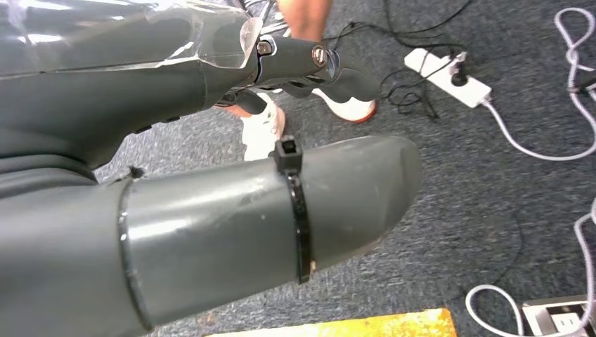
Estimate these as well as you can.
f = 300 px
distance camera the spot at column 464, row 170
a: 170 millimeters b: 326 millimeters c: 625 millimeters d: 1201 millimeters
c: 625 millimeters
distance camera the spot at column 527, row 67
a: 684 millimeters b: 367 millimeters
a: 684 millimeters
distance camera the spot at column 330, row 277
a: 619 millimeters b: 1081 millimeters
a: 619 millimeters
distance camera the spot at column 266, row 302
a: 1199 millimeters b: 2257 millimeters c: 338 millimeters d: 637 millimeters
d: 637 millimeters
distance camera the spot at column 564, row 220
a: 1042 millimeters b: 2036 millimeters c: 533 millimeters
c: 533 millimeters
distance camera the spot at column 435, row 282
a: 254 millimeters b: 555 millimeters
b: 555 millimeters
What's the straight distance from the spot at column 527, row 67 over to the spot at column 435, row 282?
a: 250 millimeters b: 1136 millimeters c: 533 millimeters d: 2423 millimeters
c: 533 millimeters
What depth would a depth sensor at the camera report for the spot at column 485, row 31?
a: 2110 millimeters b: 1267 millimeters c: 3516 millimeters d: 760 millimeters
d: 760 millimeters
